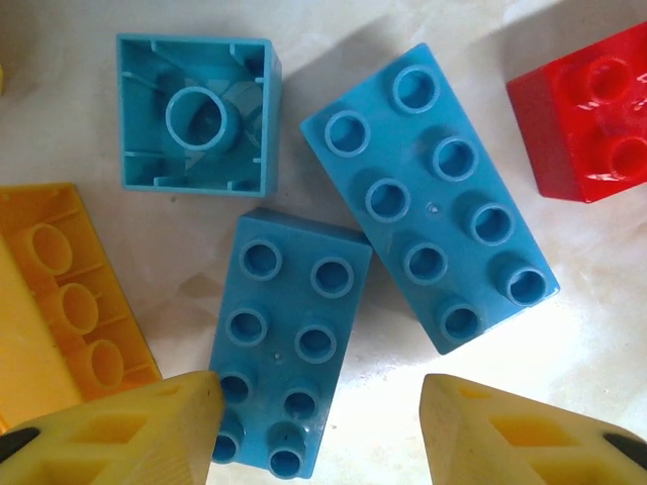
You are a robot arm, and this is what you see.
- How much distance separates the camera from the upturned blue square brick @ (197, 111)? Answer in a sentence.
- The upturned blue square brick @ (197, 111) is at a depth of 9.4 cm.
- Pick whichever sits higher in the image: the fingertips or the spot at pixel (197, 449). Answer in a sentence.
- In the image, the fingertips appear higher than the spot at pixel (197, 449).
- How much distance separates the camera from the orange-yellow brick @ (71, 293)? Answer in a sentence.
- The orange-yellow brick @ (71, 293) is at a depth of 9.7 cm.
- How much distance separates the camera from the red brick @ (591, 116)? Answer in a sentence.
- The red brick @ (591, 116) is at a depth of 8.3 cm.
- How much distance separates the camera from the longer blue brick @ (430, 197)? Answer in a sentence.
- The longer blue brick @ (430, 197) is at a depth of 8.6 cm.
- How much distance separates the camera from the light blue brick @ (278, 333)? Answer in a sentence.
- The light blue brick @ (278, 333) is at a depth of 9.3 cm.
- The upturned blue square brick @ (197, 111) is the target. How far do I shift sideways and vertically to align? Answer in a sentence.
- The alignment correction needed for the upturned blue square brick @ (197, 111) in the gripper's frame is 2.9 cm to the left and 5.9 cm up.
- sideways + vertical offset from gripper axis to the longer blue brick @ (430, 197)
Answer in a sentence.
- Aligning the claw with the longer blue brick @ (430, 197) in gripper coordinates takes 2.4 cm to the right and 4.3 cm up.
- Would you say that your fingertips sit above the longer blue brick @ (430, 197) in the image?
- No.
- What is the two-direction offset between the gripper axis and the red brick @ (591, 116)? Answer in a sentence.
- To line the gripper up with the red brick @ (591, 116) in its own frame, it should move 5.7 cm to the right and 6.0 cm up.
